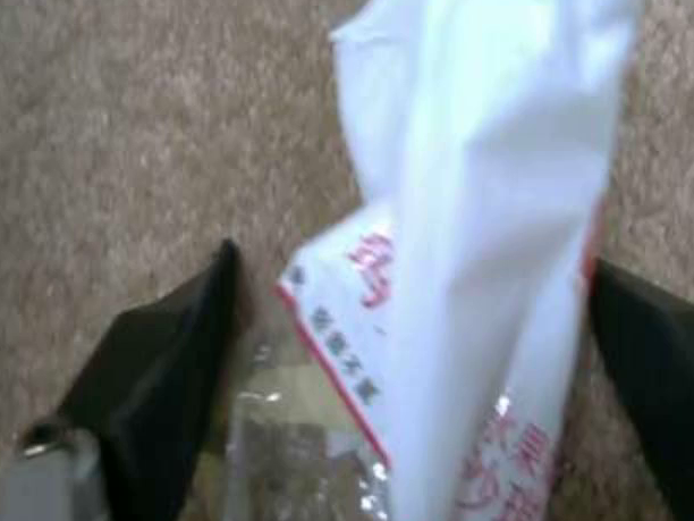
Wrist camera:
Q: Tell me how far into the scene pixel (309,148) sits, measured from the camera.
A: approx. 0.135 m
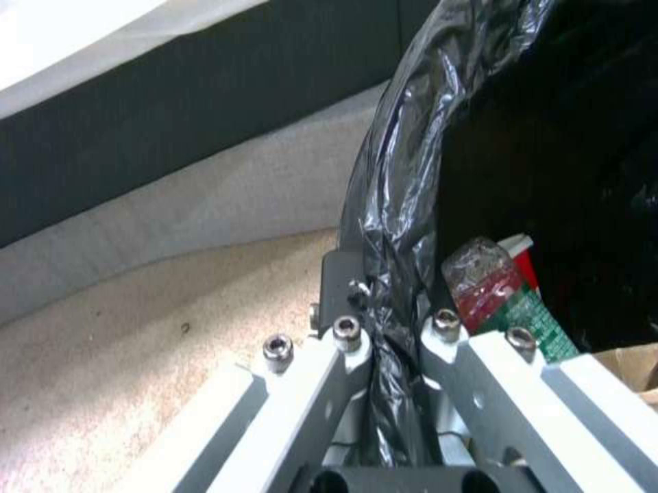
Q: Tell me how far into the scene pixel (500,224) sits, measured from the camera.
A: approx. 0.230 m
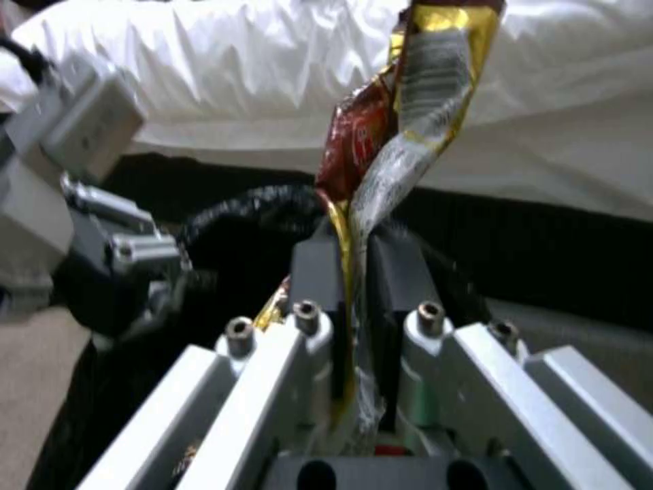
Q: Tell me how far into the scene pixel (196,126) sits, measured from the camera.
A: approx. 0.622 m
